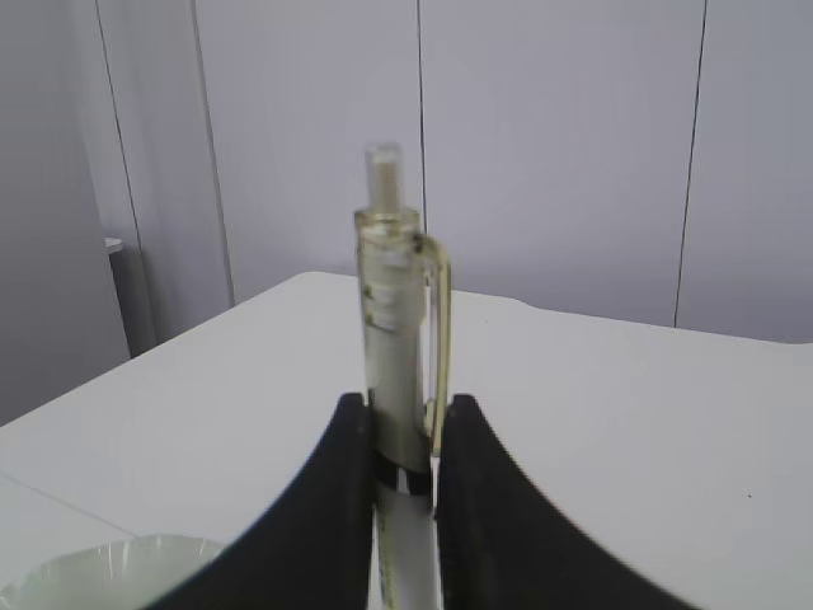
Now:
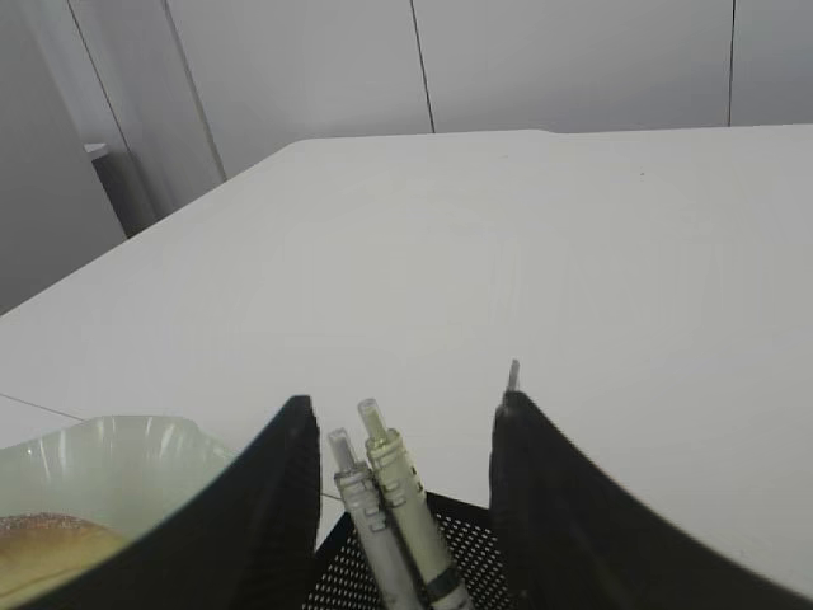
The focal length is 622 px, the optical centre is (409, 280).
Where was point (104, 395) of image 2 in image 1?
[136, 504]
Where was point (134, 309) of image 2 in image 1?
[158, 421]
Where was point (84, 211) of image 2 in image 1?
[92, 302]
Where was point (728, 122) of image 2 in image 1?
[677, 316]
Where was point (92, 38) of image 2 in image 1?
[131, 150]
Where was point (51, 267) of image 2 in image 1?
[51, 351]
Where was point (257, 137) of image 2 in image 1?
[268, 260]
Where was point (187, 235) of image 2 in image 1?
[205, 352]
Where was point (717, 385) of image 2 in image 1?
[646, 561]
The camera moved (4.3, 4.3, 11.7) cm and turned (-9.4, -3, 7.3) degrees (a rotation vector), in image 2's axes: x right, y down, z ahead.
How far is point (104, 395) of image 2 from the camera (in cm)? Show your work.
Match in image 1: (136, 504)
Lens distortion: small
With the camera's turn undone = (136, 504) rotated by (9.4, 3, -7.3) degrees = (208, 419)
Disparity in x = 208 - 104 = 104 px
Pixels from centre = 208 - 409 = -201 px
Depth = (focal length × move right - pixels from centre × move ahead) / disparity = (622 × 4.3 - (-201) × 11.7) / 104 = (2674.6 - (-2351.7)) / 104 = 5026.3 / 104 = 48.3 cm
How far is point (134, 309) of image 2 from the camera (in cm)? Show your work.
Match in image 1: (158, 421)
Lens distortion: small
With the camera's turn undone = (158, 421) rotated by (9.4, 3, -7.3) degrees = (214, 342)
Disparity in x = 214 - 134 = 80 px
Pixels from centre = 214 - 409 = -195 px
Depth = (focal length × move right - pixels from centre × move ahead) / disparity = (622 × 4.3 - (-195) × 11.7) / 80 = (2674.6 - (-2281.5)) / 80 = 4956.1 / 80 = 62.0 cm
